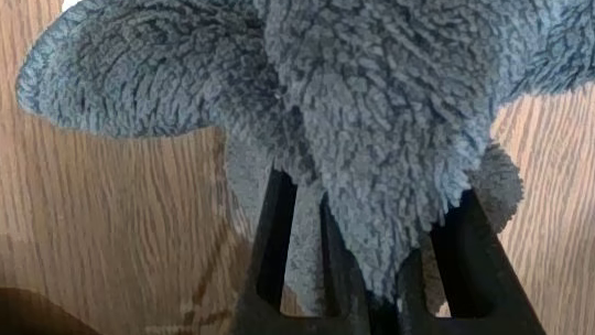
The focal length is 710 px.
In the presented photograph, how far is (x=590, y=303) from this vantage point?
546 mm

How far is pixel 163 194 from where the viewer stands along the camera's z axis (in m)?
0.51

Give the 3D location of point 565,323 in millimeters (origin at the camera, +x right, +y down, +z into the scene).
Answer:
(206, 119, 557)

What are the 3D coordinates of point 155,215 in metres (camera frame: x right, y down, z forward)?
(-0.104, 0.033, 0.512)

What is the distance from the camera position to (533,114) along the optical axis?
18.58 inches

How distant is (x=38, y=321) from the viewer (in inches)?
22.04

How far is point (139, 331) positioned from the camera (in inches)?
22.12

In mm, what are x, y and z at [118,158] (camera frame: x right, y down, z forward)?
(-127, -8, 493)

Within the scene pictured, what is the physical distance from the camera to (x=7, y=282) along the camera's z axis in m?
0.54

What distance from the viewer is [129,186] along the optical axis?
1.650 ft

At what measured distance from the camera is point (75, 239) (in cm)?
52.4

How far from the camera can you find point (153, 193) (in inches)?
19.86
